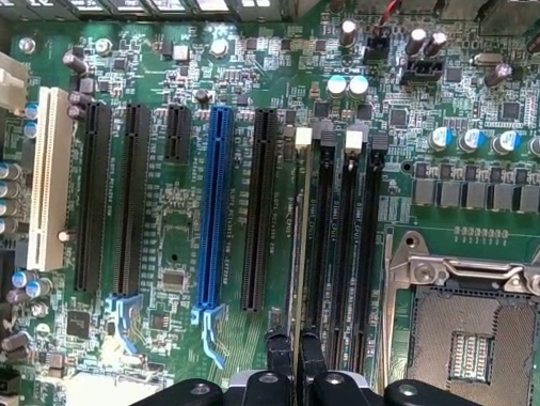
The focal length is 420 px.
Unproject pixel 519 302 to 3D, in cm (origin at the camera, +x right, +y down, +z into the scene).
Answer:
(10.5, 4.2, 17.6)

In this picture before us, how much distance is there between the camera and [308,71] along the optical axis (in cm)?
19.4

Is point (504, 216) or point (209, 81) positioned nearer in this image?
point (504, 216)

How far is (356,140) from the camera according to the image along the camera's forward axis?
0.562ft

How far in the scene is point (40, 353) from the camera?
0.204 m

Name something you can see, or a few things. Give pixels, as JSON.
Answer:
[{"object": "ram", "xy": [298, 233]}]

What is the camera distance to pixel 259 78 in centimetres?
19.7

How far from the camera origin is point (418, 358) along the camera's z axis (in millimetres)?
179

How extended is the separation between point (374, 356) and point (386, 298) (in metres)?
0.026

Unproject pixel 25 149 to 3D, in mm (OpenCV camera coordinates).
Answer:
(-122, -27, 206)

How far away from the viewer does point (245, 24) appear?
0.199 m

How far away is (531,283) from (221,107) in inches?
5.91

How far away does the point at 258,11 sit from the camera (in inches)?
7.49

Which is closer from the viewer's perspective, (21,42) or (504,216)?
(504,216)

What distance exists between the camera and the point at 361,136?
17.1 cm

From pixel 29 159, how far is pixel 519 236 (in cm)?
23.0

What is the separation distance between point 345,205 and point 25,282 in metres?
0.158
